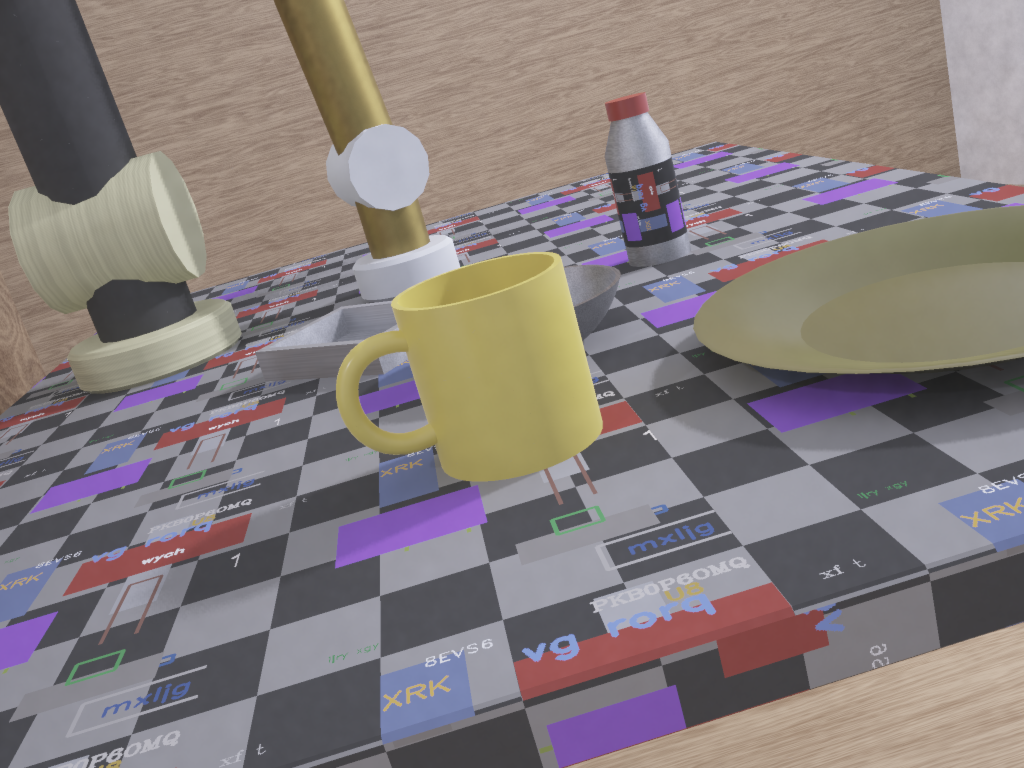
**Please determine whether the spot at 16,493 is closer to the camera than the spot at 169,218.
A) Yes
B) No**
A)

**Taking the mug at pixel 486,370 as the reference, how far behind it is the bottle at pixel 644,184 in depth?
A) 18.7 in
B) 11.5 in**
B)

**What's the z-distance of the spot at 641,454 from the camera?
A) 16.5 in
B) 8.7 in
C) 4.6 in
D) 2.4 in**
A)

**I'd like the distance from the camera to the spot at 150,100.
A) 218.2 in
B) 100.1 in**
B)

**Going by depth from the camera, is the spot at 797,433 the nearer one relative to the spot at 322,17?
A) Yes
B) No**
A)

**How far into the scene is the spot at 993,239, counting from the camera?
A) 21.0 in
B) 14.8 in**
A)

